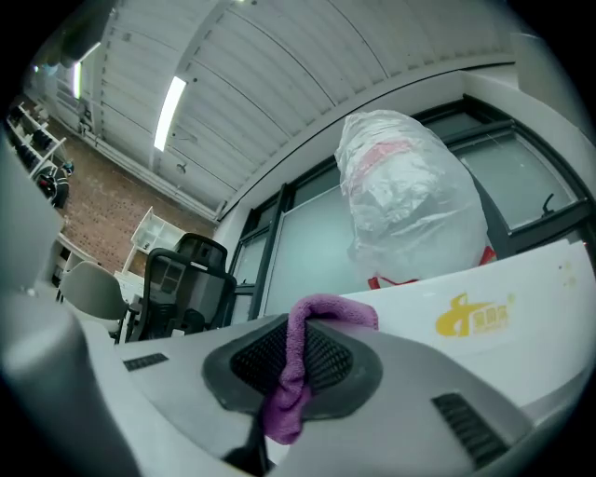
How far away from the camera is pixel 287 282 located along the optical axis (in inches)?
46.11

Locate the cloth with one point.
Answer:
[291,377]

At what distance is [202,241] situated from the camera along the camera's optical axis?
26.60 inches

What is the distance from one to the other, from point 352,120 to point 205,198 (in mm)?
3239

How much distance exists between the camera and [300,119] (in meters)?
1.397

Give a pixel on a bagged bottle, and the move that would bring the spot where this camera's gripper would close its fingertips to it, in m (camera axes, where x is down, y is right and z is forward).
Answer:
(410, 200), offset (-0.108, 0.150, 0.041)

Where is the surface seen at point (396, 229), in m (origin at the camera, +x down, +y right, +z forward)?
(-0.018, 0.123, 0.155)

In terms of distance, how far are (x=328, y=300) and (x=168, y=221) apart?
131.94 inches

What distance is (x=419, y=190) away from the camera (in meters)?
0.142

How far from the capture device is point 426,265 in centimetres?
13.7

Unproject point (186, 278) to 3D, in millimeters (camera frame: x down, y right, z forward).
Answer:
(182, -588, 621)

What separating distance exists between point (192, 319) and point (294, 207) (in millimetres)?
1512

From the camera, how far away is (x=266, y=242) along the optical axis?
150.7 centimetres

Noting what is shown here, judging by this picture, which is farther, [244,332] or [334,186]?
[334,186]

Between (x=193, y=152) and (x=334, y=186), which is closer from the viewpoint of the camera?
(x=334, y=186)

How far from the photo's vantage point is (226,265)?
193.3 cm

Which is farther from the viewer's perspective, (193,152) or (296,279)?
(193,152)

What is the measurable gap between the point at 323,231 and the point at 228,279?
2.610 feet

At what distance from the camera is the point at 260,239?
186.9 cm
